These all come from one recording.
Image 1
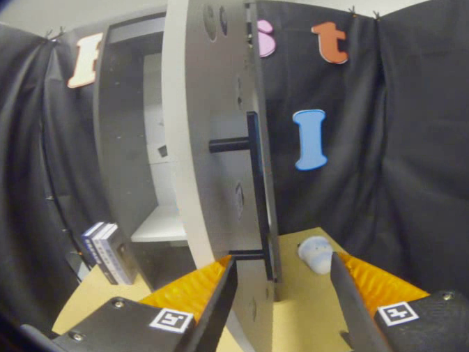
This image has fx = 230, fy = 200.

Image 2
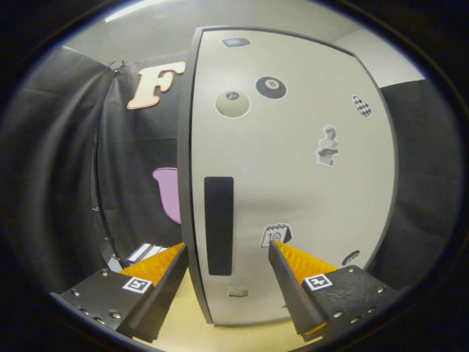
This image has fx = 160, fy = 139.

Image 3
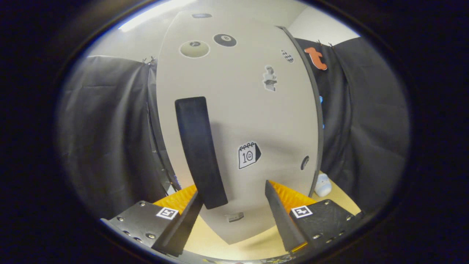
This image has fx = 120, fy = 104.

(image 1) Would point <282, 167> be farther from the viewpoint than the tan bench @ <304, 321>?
Yes.
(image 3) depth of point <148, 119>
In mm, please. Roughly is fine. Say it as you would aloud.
Seven hundred seventy-seven millimetres.
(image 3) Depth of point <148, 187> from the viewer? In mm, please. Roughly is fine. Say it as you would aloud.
Seven hundred one millimetres.
